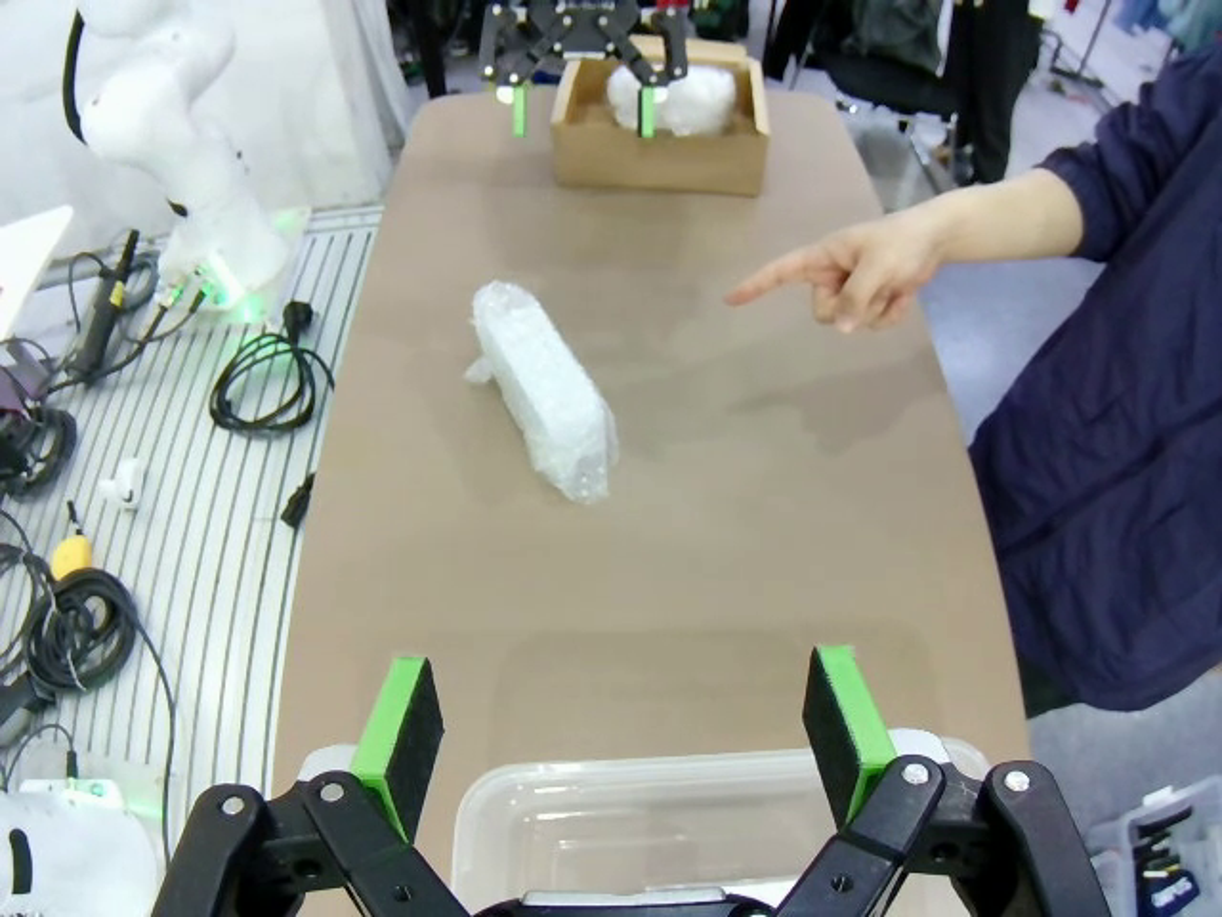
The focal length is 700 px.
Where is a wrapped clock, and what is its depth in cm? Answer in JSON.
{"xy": [545, 388], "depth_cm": 53.7}
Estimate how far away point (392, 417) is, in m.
0.620
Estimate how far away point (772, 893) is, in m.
0.412
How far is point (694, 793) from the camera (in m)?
0.428
